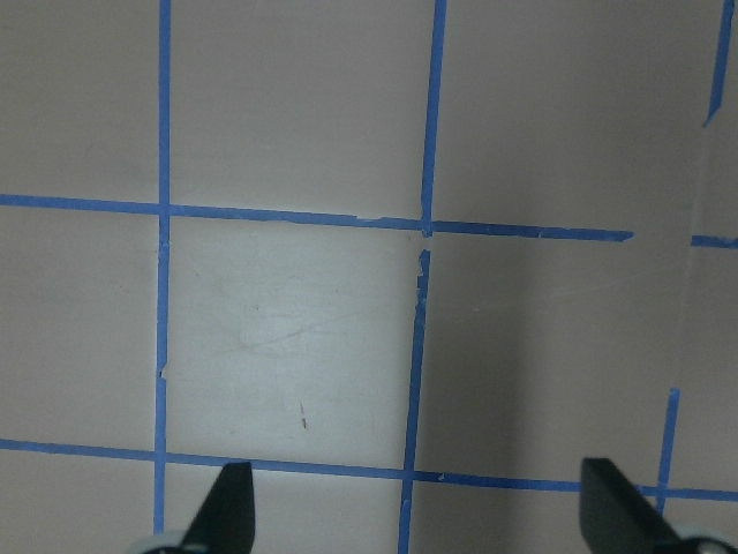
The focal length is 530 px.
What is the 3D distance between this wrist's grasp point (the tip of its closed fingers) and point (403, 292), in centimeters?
32.9

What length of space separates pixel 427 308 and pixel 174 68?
12.13 inches

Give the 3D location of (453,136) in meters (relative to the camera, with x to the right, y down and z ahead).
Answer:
(0.070, -0.122, 0.468)

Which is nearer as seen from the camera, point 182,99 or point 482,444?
point 182,99

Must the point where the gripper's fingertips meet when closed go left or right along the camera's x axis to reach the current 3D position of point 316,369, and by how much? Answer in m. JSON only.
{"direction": "left", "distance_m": 0.066}

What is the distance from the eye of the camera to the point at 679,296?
0.480m

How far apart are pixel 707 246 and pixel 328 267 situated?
1.113 ft

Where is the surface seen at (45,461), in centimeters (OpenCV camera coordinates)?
(-32.0, 18.0, 51.7)

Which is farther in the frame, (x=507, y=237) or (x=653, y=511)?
(x=507, y=237)

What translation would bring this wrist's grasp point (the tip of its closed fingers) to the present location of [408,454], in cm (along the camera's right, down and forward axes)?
(2.1, 11.0, 34.6)

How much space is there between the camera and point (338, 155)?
472 mm

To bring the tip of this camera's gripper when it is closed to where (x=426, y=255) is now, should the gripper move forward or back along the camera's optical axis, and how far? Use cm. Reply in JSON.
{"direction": "forward", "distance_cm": 32.1}

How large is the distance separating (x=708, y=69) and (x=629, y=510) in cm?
46.8

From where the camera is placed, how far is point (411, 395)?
1.637 ft

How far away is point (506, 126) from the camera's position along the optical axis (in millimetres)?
465

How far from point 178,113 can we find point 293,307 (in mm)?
200

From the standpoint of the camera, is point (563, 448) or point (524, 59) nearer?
point (524, 59)

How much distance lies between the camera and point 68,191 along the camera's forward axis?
1.583ft

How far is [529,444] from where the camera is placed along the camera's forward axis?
1.646 ft

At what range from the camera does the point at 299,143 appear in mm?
472

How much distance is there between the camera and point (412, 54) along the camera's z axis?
0.460 meters

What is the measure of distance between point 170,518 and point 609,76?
1.893 feet

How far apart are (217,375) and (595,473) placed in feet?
1.382

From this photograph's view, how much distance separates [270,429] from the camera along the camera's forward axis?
507 mm

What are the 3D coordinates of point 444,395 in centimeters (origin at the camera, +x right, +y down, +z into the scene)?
(6.6, 11.1, 49.8)
